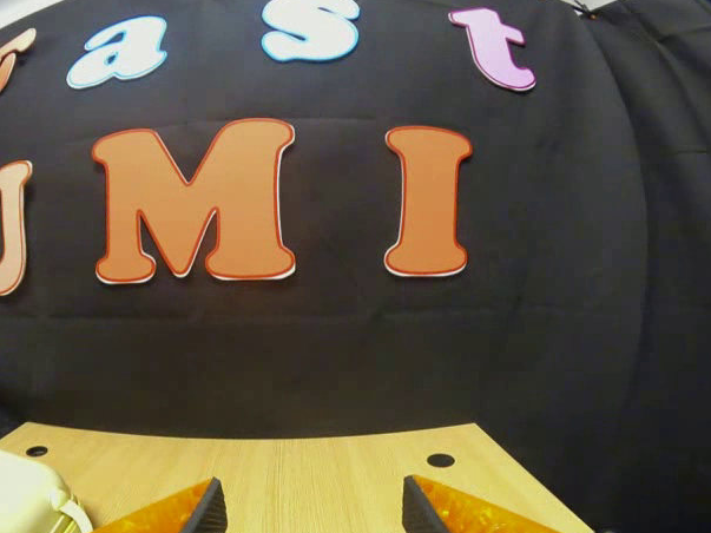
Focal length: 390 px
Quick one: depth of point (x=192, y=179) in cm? 56.0 cm
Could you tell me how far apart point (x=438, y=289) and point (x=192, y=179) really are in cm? 45.3 cm
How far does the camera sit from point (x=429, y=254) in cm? 61.9 cm
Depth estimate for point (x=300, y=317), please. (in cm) 60.8 cm
